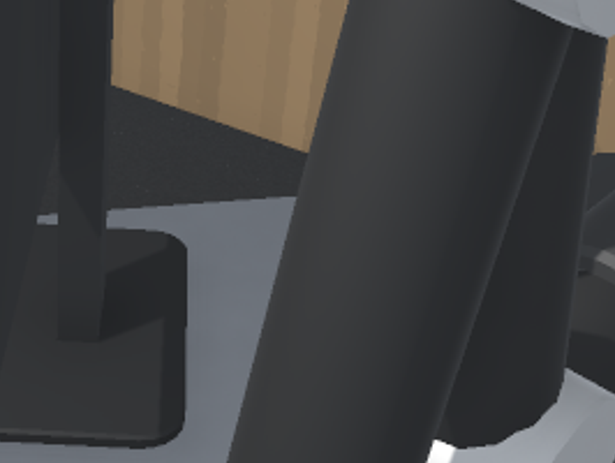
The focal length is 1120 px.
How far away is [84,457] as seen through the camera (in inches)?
23.94

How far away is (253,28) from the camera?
113.93 inches

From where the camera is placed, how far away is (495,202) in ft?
0.83

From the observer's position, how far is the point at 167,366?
2.191 ft

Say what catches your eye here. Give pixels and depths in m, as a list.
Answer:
- monitor (17, 59): 0.427 m

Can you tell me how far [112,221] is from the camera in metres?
0.82
